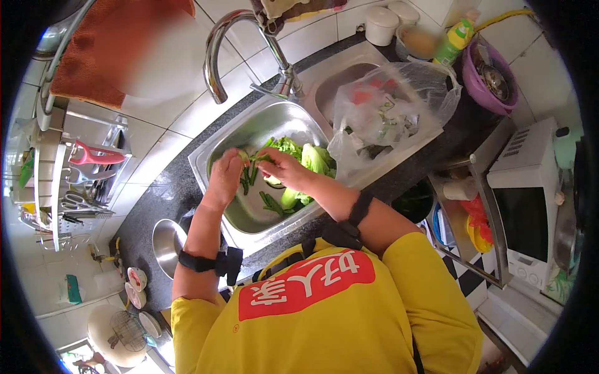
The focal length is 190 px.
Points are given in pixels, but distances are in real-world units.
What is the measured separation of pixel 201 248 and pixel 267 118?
19.42 inches

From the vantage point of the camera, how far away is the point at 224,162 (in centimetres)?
29.6

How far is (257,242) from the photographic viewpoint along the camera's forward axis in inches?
21.09

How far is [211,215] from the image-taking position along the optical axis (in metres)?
0.278

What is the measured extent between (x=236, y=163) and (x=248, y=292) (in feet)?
0.668

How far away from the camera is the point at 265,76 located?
0.526 meters

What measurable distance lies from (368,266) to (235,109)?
578 millimetres

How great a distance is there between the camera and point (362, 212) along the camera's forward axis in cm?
30.7

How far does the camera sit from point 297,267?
280 mm

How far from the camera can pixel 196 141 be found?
59.6 cm

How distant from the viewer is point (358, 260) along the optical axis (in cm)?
23.4

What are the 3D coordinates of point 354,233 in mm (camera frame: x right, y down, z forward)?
(97, 80, 308)

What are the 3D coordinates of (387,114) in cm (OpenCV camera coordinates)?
(24.2, -19.0, 44.5)

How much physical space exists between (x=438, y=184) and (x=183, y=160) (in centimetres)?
112.8

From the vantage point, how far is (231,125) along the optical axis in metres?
0.568

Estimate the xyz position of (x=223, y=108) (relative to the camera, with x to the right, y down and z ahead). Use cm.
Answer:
(-24.4, -25.7, 56.8)
